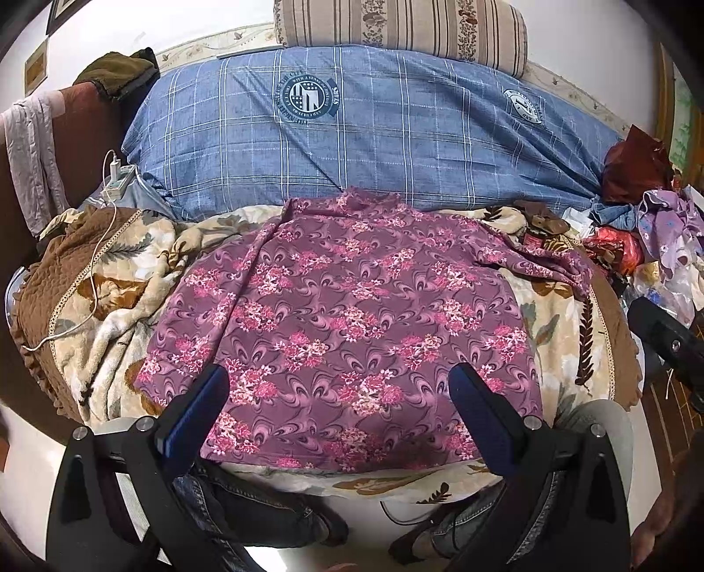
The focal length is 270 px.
**Question:** Range to point (169, 254), in cm?
**Answer:** It's 45.7 cm away.

**Question:** Identify whichever of point (332, 394) and the plush cream blanket at (118, 281) lies farther from the camera.
**Answer:** That's the plush cream blanket at (118, 281).

**Question:** Could you check which is nearer to the camera, point (411, 316) or point (313, 91)?
**Answer:** Pretty sure it's point (411, 316).

